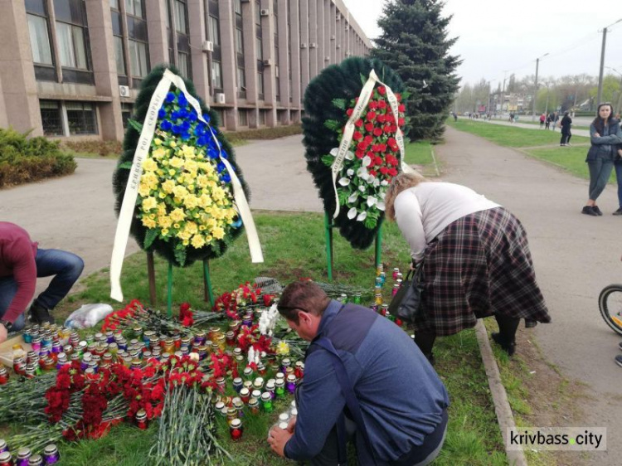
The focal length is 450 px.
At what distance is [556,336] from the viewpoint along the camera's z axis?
4051 millimetres

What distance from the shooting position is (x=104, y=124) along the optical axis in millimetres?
20609

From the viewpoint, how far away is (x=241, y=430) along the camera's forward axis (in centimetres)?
273

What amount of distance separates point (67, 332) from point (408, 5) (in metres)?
24.8

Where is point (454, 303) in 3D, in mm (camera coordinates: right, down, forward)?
(986, 483, 3084)

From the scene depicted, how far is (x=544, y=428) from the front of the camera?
2.82 metres

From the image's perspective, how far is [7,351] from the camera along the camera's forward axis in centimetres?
346

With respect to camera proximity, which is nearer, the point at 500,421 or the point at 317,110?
the point at 500,421

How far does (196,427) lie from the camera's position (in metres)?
2.56

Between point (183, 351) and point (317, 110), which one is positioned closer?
point (183, 351)

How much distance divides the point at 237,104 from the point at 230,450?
31.1 m

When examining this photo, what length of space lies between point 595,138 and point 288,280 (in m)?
6.27

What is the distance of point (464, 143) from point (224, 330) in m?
25.4

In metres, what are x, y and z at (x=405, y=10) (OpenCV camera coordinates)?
(4.91, -11.51, 23.12)

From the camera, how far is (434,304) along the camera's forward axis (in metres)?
3.12

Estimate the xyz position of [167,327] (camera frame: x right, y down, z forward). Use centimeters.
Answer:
(-122, 80, 380)

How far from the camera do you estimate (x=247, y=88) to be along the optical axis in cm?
3378

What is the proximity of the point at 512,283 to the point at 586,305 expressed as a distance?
2114 millimetres

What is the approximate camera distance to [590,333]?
407cm

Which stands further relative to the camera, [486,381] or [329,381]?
[486,381]

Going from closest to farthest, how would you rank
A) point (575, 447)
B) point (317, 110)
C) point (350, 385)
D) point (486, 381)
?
point (350, 385) < point (575, 447) < point (486, 381) < point (317, 110)

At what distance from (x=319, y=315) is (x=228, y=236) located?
2.41 m

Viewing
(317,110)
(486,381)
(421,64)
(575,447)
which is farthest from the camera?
(421,64)
